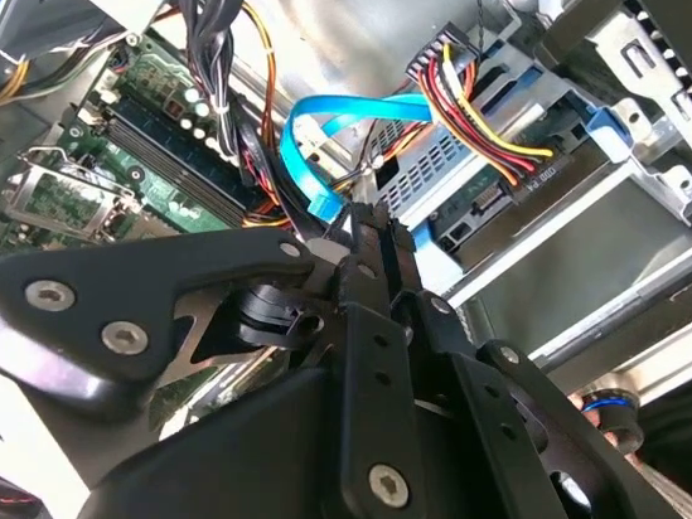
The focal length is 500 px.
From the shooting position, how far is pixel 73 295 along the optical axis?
7.1 cm

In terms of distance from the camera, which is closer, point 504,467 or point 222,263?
point 504,467

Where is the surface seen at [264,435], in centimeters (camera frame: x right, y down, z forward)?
(-1.1, 2.4, 6.8)

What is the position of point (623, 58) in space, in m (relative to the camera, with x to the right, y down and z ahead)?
(0.082, -0.060, 0.149)

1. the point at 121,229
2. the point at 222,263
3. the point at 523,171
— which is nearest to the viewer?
the point at 222,263

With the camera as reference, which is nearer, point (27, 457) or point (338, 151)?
point (27, 457)

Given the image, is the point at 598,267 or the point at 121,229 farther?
the point at 121,229

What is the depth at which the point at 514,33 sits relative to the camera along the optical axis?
0.25 metres

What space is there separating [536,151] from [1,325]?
16.6cm

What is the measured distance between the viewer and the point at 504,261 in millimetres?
206

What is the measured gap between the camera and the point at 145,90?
0.989 ft

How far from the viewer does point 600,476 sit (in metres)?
0.09

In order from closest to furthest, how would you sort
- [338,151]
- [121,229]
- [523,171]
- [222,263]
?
[222,263] → [523,171] → [338,151] → [121,229]

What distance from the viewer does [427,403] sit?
93 millimetres

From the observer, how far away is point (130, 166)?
32.8 centimetres

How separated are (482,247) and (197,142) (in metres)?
0.20

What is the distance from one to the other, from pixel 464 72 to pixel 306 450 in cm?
19.1

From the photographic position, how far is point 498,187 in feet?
0.63

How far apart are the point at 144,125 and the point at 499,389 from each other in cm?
26.2

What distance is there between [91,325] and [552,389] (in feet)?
0.31

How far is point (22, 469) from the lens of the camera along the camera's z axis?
6.6 cm

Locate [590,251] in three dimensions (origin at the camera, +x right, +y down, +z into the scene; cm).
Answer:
(12.5, -0.4, 25.6)

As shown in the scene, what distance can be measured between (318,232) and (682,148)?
0.17m
